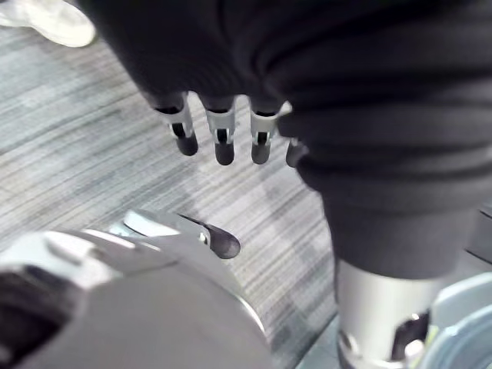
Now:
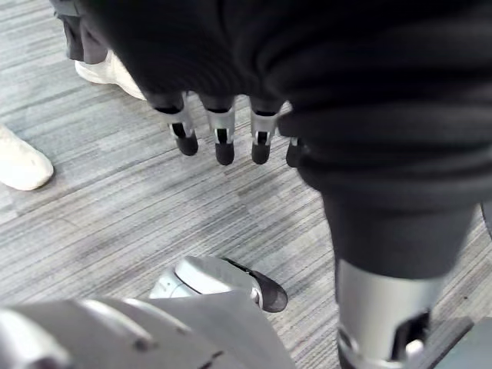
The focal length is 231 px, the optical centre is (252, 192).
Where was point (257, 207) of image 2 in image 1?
[208, 165]
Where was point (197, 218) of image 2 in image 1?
[146, 178]
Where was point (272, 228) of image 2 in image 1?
[224, 184]
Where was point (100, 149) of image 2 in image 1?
[24, 106]
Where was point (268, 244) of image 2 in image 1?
[221, 199]
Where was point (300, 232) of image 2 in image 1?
[251, 186]
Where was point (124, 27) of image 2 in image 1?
on the gripper
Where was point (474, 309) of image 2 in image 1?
hidden
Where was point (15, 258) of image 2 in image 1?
out of view
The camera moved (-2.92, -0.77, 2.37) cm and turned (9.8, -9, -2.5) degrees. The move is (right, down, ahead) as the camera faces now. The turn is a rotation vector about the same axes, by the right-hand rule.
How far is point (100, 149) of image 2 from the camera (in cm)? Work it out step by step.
In image 1: (24, 106)
Lens distortion: small
Corrected for the turn = (24, 106) rotated by (-9.8, 9, 2.5) degrees = (97, 149)
Shift in x = 97 - 100 = -3 px, too small to triangulate
Depth ≈ 56.8 cm
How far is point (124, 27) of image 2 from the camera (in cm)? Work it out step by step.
In image 1: it moves with the camera, so can't triangulate
Depth ≈ 7.1 cm
